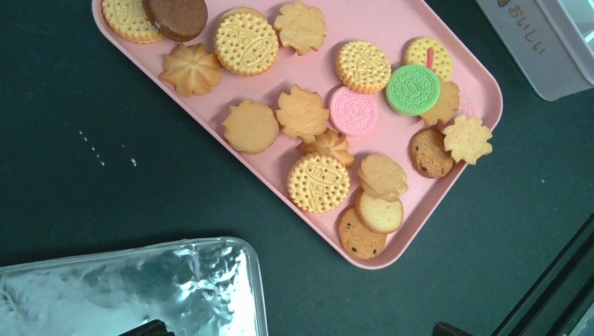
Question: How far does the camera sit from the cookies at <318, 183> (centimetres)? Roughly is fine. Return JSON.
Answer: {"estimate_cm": 23}

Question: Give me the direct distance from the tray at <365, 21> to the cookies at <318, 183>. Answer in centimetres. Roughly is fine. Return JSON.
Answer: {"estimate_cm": 16}

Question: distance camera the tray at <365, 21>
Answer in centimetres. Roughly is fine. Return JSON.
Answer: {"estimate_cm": 27}

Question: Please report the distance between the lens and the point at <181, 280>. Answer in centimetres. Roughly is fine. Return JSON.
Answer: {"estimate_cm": 22}

